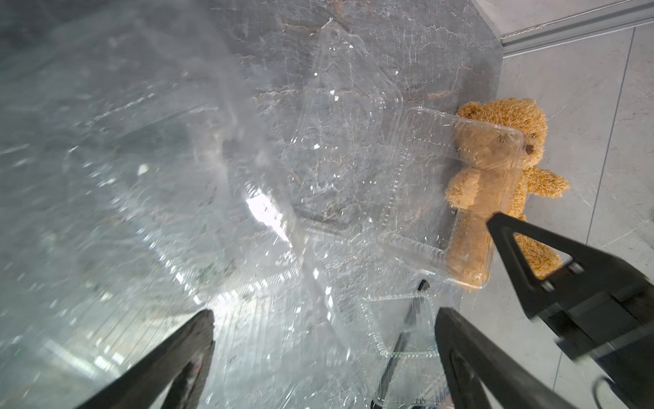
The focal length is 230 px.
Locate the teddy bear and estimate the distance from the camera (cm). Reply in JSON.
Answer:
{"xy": [510, 121], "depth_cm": 35.3}

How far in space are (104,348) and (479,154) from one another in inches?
19.20

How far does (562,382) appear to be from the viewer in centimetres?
48.1

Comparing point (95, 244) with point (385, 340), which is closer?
point (95, 244)

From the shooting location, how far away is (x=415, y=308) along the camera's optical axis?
1.351 ft

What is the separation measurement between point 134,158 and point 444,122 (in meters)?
0.40

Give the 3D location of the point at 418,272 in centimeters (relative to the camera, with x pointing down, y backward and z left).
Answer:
(12.5, -39.8, -16.0)

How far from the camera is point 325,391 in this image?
0.29 m

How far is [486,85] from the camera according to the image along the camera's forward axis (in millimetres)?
461

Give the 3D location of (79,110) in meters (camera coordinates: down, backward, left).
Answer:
(-0.043, -0.125, 0.135)

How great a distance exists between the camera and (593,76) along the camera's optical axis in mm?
438

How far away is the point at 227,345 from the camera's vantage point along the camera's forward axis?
199 millimetres

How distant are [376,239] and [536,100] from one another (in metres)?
0.50

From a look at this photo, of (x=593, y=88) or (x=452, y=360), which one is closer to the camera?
(x=452, y=360)

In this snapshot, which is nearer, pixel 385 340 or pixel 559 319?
pixel 559 319

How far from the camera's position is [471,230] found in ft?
1.32

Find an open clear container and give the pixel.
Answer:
[425, 198]

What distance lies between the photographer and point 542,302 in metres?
0.16

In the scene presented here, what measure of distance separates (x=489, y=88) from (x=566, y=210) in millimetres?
285
